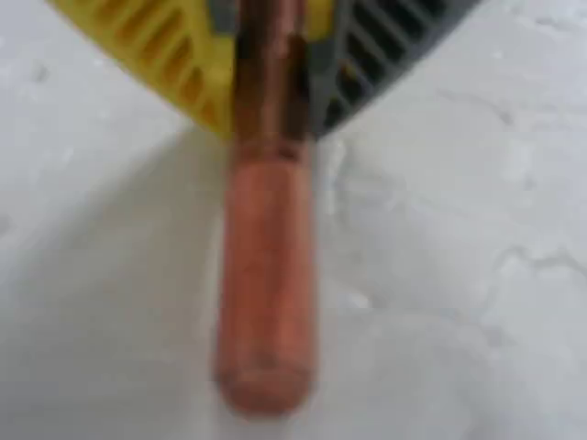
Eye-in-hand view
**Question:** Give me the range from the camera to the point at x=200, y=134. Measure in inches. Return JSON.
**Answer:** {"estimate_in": 4.6}

